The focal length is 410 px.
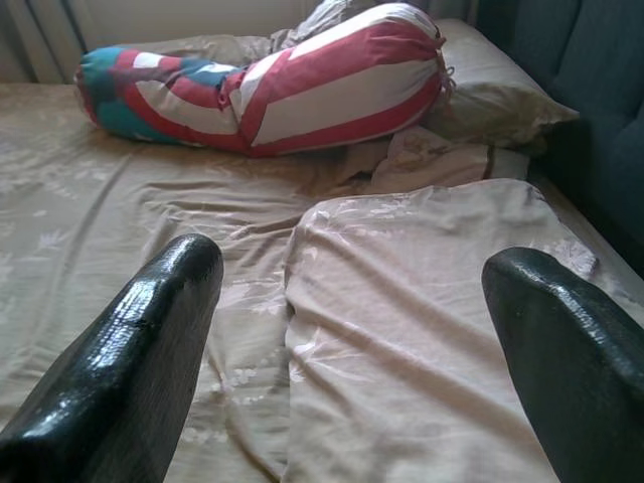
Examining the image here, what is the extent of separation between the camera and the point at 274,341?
1.656 feet

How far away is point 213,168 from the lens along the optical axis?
87.0 cm

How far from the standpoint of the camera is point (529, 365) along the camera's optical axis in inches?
3.27

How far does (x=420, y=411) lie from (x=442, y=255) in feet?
0.690

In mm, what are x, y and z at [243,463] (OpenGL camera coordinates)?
(-79, -219, -395)

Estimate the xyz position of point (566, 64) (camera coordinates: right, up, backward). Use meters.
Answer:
(0.485, 0.350, -0.803)

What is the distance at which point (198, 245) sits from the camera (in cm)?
9.5

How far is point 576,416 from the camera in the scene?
0.068m

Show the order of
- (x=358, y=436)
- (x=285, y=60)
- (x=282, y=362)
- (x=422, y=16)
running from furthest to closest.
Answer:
(x=285, y=60), (x=422, y=16), (x=282, y=362), (x=358, y=436)

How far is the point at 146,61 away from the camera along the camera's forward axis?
3.040ft

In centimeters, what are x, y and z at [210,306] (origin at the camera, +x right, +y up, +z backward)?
(-2.8, -1.6, -10.0)

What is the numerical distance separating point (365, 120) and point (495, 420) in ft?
1.788

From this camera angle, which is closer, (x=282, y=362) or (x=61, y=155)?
(x=282, y=362)

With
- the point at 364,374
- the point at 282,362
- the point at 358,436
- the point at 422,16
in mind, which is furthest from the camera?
the point at 422,16

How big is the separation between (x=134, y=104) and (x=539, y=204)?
2.776 feet

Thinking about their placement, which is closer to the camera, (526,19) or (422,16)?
(422,16)

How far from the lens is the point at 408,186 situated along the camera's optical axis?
0.769m

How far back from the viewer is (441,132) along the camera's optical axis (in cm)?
77.4

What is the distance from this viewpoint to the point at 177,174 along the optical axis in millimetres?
852

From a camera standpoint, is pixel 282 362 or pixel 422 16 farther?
pixel 422 16

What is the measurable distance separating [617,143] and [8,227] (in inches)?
41.83

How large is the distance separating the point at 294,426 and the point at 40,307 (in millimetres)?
428

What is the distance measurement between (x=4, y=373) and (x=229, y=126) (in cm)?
58.7
